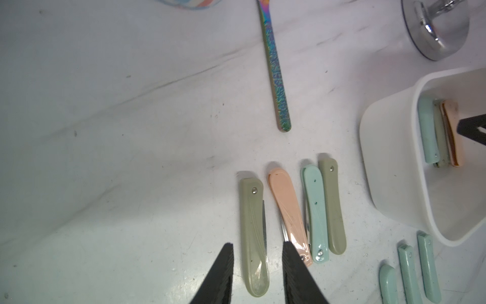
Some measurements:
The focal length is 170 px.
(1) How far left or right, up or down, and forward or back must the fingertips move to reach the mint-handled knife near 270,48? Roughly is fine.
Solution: Right: 19 millimeters; up: 99 millimeters; forward: 133 millimeters
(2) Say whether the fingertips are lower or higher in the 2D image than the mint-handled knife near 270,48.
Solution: Lower
